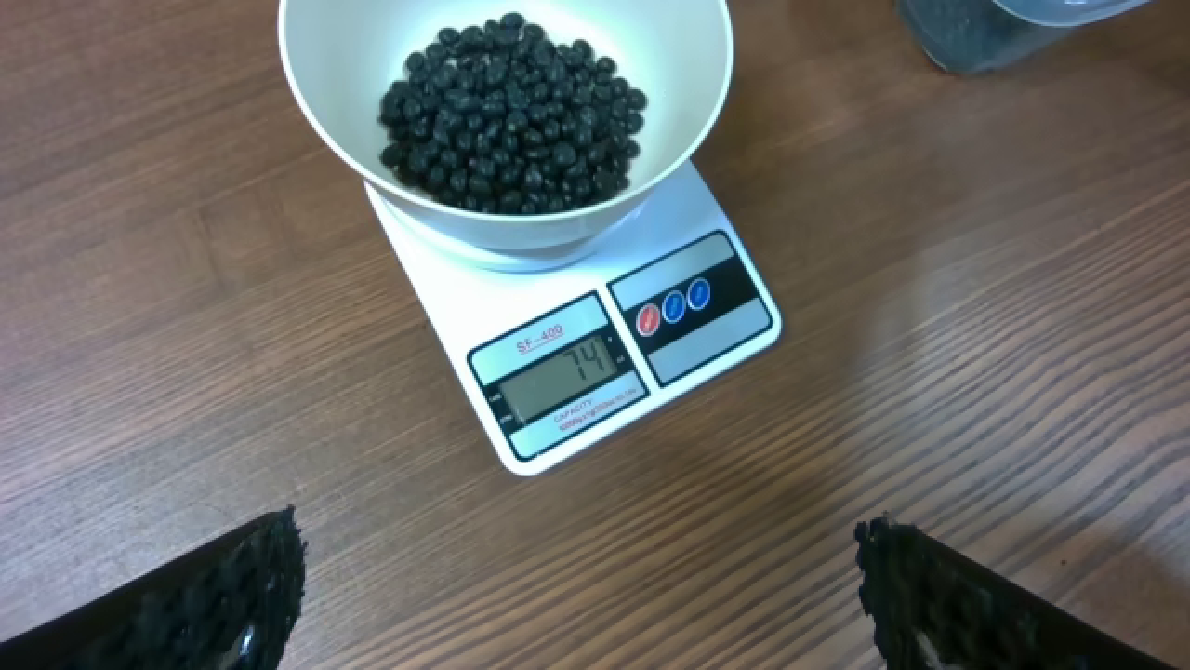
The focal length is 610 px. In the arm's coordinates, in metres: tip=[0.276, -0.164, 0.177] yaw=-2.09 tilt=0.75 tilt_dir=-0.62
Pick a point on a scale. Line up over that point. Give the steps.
Scale: at (588, 328)
Going straight down, the gripper lands at: (555, 529)
Error right in the image: about 0.012 m
Error up in the image: about 0.088 m
Image right, in the arm's axes = (cos(yaw), sin(yaw)) = (cos(-2.09), sin(-2.09)) = (-0.496, -0.868)
Image up, in the arm's axes = (-sin(yaw), cos(yaw)) = (0.868, -0.496)
Move = error right * image right + error up * image up = 0.012 * (-0.496, -0.868) + 0.088 * (0.868, -0.496) = (0.070, -0.054) m
New position = tip + move = (0.276, -0.164) + (0.070, -0.054) = (0.346, -0.218) m
Length of the move = sqrt(0.070^2 + (-0.054)^2) = 0.088 m
Lined up before moving (within 0.02 m)? 0.088 >= 0.02, so no
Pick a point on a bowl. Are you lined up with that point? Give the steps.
Bowl: at (348, 38)
Going straight down, the gripper lands at: (555, 529)
Error right in the image: about -0.096 m
Error up in the image: about 0.195 m
Image right, in the arm's axes = (cos(yaw), sin(yaw)) = (cos(-2.09), sin(-2.09)) = (-0.496, -0.868)
Image up, in the arm's axes = (-sin(yaw), cos(yaw)) = (0.868, -0.496)
Move = error right * image right + error up * image up = -0.096 * (-0.496, -0.868) + 0.195 * (0.868, -0.496) = (0.217, -0.013) m
New position = tip + move = (0.276, -0.164) + (0.217, -0.013) = (0.493, -0.177) m
Length of the move = sqrt(0.217^2 + (-0.013)^2) = 0.217 m
Lined up (within 0.02 m)? 0.217 >= 0.02, so no
